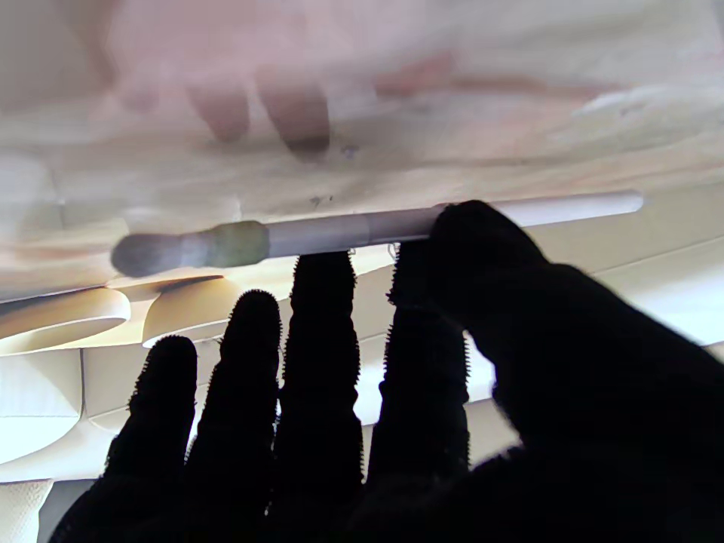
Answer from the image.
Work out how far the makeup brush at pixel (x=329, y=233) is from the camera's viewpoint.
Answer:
4.2 inches.
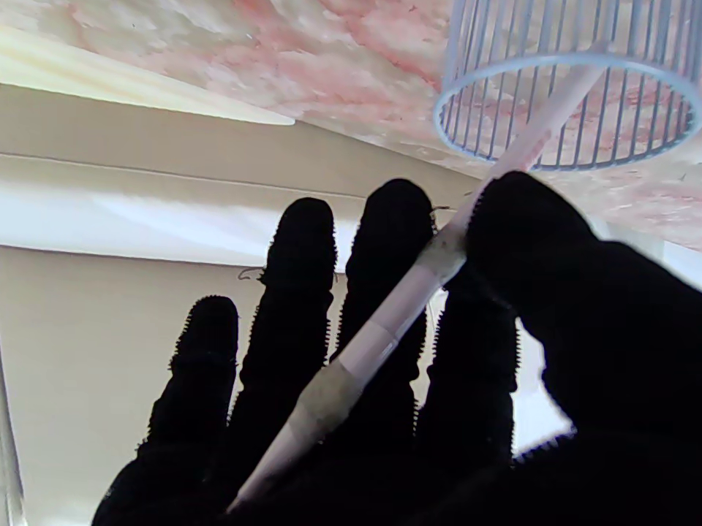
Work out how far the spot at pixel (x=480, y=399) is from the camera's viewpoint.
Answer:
4.1 inches.
